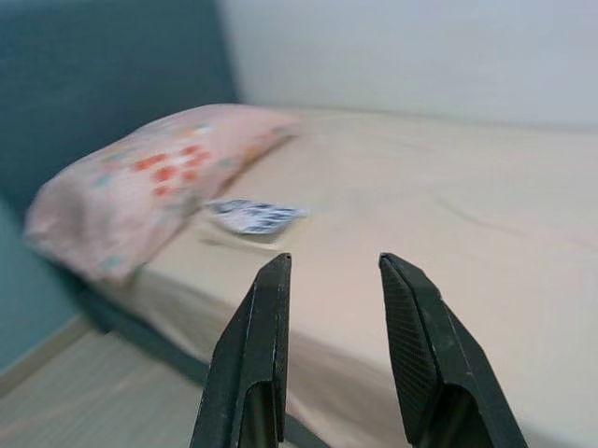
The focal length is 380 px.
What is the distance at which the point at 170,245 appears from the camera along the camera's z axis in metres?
0.79

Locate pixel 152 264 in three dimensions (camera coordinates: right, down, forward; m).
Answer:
(-0.287, 0.090, 0.751)

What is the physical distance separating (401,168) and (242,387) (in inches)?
33.90

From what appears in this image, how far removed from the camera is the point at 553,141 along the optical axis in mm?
898

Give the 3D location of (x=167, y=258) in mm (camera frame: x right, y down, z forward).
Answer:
(-258, 77, 753)

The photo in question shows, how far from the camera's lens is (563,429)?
0.40 metres

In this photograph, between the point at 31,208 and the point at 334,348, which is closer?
the point at 334,348

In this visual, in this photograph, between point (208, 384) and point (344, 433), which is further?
point (344, 433)

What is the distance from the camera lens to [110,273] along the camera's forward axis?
0.72 m

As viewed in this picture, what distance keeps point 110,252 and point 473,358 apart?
0.77 metres

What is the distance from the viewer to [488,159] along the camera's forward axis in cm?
86.7

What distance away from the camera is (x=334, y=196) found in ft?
2.69

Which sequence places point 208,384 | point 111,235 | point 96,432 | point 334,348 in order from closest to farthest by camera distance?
point 208,384, point 334,348, point 111,235, point 96,432

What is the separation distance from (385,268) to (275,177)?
838mm

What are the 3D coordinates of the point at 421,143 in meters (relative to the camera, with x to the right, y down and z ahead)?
(0.315, -0.195, 0.977)

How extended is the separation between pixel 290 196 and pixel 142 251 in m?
0.33

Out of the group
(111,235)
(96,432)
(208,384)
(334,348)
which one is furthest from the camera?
(96,432)

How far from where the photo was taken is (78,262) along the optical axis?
847 mm

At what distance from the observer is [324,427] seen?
595 millimetres

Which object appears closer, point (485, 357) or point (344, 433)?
point (485, 357)

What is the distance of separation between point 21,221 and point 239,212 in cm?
57.7

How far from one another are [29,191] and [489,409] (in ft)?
3.60

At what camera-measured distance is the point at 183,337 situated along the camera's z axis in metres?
0.77
